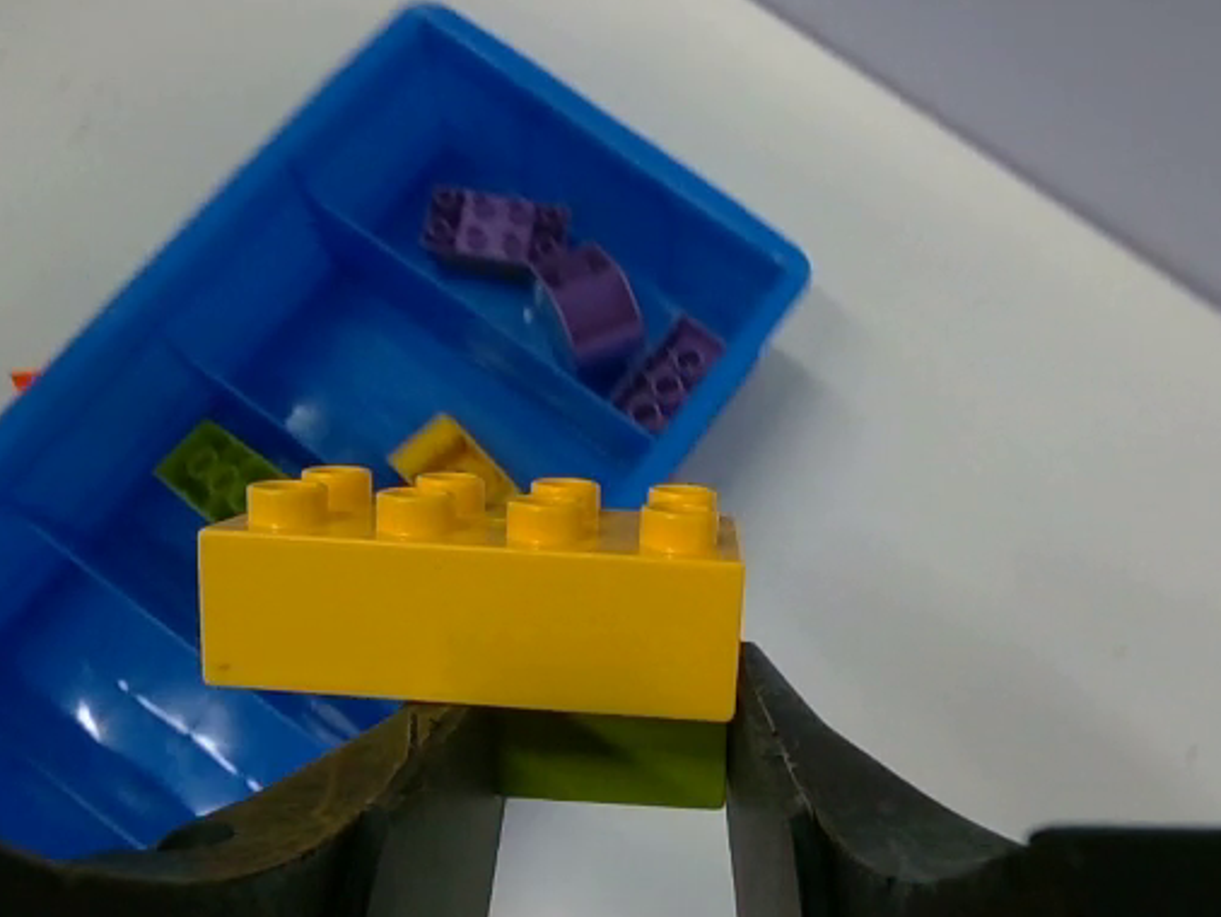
Prompt: Of two statements, 'the small lime green plastic brick near (208,466) is left of the centre' and 'the small lime green plastic brick near (208,466) is right of the centre', which is true, the first or the second?
Response: the first

Prompt: In this photo, which way should my eyes move to go from the yellow brick near (558,604) to the small lime green plastic brick near (208,466), right or left?
Response: left

Prompt: Does dragging the bright blue four-compartment plastic tray near (37,708) rightward take it away from the middle of the image?
Response: no

Prompt: A shout from the camera bounces off each object. Which of the yellow brick near (558,604) or the small lime green plastic brick near (208,466) sends its echo back slower?
Response: the small lime green plastic brick

Prompt: Suppose the bright blue four-compartment plastic tray near (37,708) gets flicked horizontally so it leaves the picture as soon as possible. Does it go right or left?
Response: left

Prompt: If the camera faces along -z, as in OpenGL, which would have the larger z coordinate, the yellow brick near (558,604) or the small lime green plastic brick near (208,466)?
Response: the yellow brick

